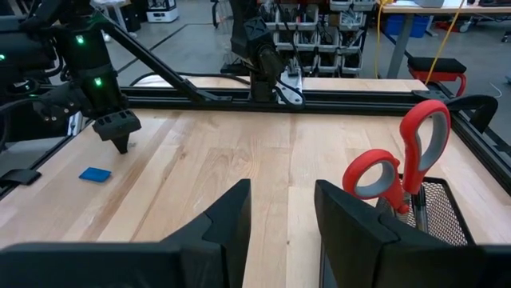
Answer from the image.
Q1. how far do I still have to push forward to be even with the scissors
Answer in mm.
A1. 67 millimetres

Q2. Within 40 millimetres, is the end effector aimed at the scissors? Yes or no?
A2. no

